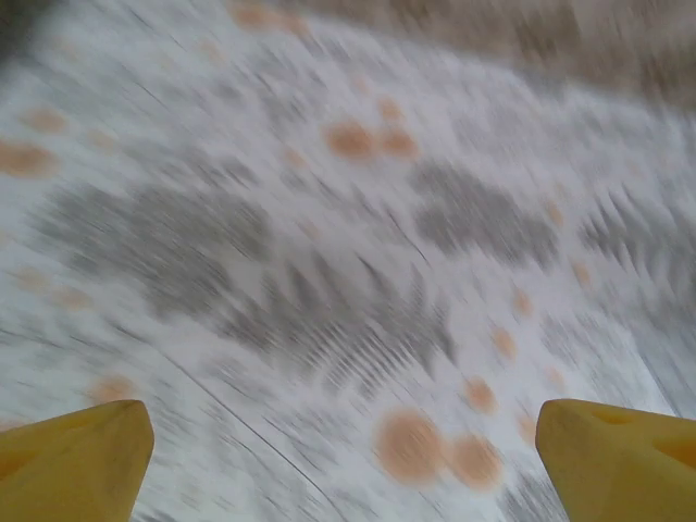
> How far away from the viewer does the spot at column 392, row 19 sit (cm)?
approx. 44.8cm
> is the camera less than 3.5cm away from the spot at column 625, row 473
Answer yes or no.
no
> depth of the spot at column 241, row 347
Give it in cm.
approx. 26.5cm
> Distance from camera: which is greater, the spot at column 223, row 475 or the spot at column 99, row 48?
the spot at column 99, row 48
